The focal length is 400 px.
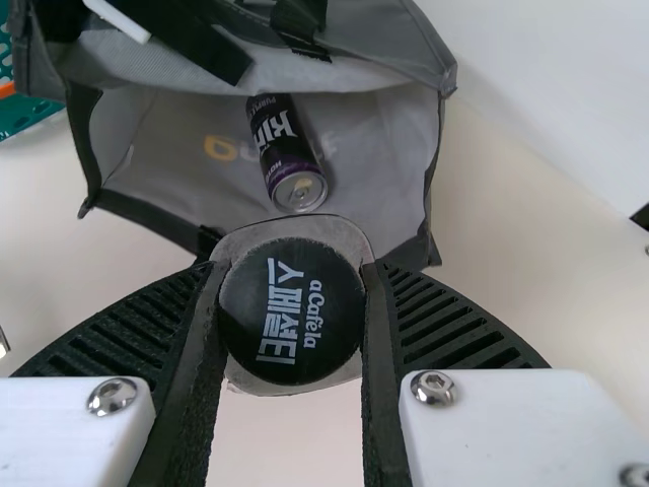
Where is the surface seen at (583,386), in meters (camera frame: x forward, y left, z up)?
(0.064, -0.042, -0.023)

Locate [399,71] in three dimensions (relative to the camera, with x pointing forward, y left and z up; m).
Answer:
(0.227, -0.042, 0.098)

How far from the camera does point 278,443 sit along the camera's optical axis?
0.330 metres

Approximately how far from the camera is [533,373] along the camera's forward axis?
0.066 m

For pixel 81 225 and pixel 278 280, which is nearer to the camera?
pixel 278 280

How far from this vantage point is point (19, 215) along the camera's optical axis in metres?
0.437

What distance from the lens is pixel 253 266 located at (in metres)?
0.098

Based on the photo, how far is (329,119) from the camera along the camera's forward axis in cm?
43.6

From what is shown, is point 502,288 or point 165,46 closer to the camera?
point 165,46

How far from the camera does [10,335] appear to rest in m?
0.375

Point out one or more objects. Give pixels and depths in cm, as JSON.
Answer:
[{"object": "cap", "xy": [292, 335], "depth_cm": 9.7}]

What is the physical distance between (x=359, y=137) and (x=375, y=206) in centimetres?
8.1

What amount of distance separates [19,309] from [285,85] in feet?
1.118

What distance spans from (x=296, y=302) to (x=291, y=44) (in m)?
0.186

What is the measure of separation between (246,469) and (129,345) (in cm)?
29.2

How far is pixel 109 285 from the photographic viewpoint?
0.397 meters

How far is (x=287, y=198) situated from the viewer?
377 millimetres

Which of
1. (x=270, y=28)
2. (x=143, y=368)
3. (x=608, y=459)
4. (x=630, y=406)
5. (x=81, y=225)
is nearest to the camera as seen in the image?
(x=608, y=459)
